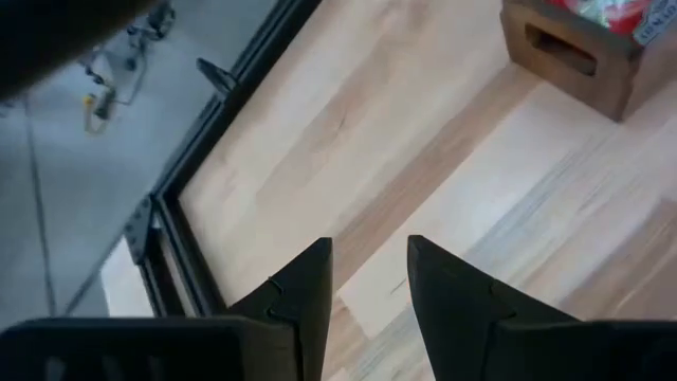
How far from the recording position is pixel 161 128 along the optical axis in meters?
2.181

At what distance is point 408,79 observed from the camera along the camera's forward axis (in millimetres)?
269

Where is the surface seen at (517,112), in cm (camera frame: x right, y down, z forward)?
(11.4, -5.2, 22.0)

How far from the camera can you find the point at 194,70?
208.6cm

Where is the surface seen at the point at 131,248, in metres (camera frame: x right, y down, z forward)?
(-0.248, 0.065, 0.404)

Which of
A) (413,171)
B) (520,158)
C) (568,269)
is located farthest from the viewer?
(413,171)

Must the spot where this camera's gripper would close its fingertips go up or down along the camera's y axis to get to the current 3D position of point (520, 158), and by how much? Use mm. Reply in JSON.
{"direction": "up", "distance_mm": 41}

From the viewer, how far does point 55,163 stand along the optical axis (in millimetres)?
3069

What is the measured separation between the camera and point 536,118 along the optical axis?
8.40 inches

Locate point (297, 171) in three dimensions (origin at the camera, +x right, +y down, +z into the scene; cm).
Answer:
(-3.9, -2.0, 31.3)

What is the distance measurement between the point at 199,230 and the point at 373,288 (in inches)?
8.68

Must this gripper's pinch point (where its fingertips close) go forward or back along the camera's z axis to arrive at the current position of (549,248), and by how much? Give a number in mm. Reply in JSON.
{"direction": "forward", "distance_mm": 86}

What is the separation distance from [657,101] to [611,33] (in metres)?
0.068

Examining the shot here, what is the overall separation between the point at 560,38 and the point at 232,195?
301mm

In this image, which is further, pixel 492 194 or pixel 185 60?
pixel 185 60

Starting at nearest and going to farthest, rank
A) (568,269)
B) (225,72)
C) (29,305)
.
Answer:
1. (568,269)
2. (225,72)
3. (29,305)

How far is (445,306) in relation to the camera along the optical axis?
76mm

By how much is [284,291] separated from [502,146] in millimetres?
198

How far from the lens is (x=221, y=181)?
0.370 metres

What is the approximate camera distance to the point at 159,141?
2.167 metres

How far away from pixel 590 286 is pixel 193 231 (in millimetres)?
358

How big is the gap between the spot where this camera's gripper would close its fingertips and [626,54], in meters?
0.137

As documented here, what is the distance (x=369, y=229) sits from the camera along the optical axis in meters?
0.262

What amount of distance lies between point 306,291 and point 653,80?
20.0 cm

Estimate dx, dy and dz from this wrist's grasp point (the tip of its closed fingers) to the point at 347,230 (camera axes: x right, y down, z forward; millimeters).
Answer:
(-5, 10, 163)

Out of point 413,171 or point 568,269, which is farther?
point 413,171

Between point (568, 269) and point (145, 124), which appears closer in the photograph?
point (568, 269)
